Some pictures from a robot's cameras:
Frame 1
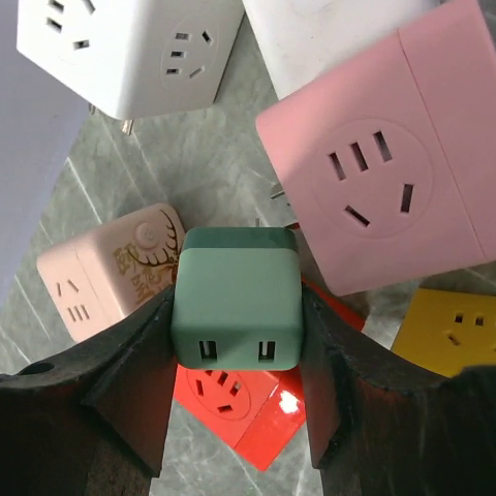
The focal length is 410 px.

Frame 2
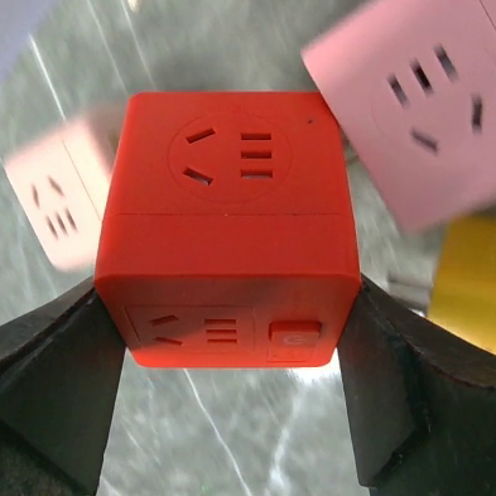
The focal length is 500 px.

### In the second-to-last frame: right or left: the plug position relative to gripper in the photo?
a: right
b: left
b

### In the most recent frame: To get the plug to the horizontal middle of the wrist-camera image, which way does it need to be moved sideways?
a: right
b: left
b

